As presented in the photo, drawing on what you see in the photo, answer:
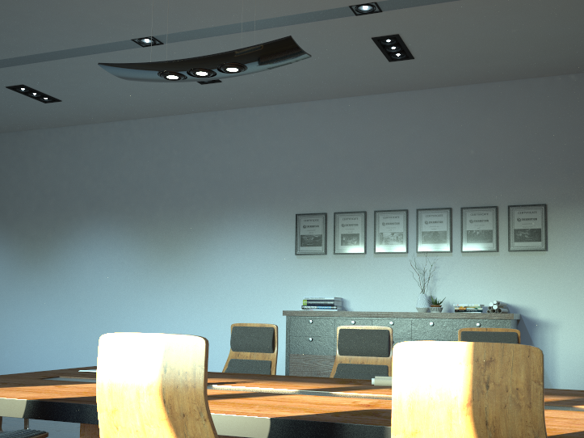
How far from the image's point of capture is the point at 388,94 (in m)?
8.20

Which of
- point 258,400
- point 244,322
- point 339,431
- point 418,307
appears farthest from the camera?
point 244,322

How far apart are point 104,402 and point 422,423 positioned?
1.03m

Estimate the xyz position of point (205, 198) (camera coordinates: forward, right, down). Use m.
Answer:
(8.93, -1.07, -0.25)

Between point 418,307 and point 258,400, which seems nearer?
point 258,400

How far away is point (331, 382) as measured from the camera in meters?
4.13

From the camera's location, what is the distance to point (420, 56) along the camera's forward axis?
707cm

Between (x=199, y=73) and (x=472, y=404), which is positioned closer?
(x=472, y=404)

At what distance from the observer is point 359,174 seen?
8206 millimetres

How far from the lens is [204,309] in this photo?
8739 mm

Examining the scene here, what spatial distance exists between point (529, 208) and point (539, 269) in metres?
0.64

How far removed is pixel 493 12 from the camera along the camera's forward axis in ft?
19.8

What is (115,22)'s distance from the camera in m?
6.37

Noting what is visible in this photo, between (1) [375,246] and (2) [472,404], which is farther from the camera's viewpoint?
(1) [375,246]

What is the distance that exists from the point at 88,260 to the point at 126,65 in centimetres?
588

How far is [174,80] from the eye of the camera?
4173 millimetres

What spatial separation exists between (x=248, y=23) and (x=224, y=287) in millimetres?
3455

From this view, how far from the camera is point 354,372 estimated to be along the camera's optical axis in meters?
4.80

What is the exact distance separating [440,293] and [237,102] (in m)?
3.30

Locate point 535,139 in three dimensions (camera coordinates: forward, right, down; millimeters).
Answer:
(7522, 2544, -830)

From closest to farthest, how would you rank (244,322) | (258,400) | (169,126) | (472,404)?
(472,404), (258,400), (244,322), (169,126)

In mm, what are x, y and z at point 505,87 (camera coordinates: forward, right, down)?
(7714, 2278, -1399)

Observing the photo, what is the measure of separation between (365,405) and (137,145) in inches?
275
